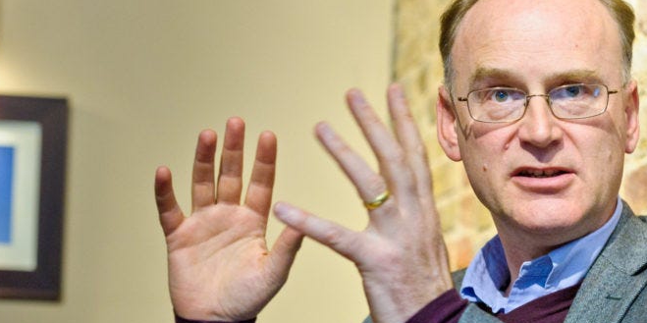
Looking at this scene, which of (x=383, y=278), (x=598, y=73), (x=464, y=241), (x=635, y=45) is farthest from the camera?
(x=464, y=241)

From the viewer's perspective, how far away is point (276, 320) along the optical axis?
14.3ft

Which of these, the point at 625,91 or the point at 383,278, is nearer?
the point at 383,278

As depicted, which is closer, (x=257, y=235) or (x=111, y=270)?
(x=257, y=235)

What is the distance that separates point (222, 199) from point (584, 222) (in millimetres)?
554

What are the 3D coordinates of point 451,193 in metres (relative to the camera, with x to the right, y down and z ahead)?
(0.39, 0.10, 4.13)

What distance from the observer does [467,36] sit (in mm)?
2205

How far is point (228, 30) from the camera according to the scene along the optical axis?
4.49 metres

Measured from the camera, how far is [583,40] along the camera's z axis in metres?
2.07

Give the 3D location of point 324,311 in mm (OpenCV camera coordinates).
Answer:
(3, 491, 4391)

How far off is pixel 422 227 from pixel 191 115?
9.94 ft

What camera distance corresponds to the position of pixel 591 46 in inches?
81.6

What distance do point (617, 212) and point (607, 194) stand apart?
7 centimetres

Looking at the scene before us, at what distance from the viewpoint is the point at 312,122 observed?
449 centimetres

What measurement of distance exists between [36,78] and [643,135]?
2.13 m

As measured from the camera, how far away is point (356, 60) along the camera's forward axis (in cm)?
456

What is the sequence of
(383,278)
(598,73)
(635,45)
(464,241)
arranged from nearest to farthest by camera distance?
(383,278) < (598,73) < (635,45) < (464,241)

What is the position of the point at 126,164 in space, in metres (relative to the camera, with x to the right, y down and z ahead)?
(-0.64, 0.01, 4.35)

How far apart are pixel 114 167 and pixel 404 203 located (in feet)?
9.89

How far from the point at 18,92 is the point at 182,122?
53 centimetres

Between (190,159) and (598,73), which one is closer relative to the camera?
(598,73)

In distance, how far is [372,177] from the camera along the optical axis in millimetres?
1413

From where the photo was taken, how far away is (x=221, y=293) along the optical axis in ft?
6.52
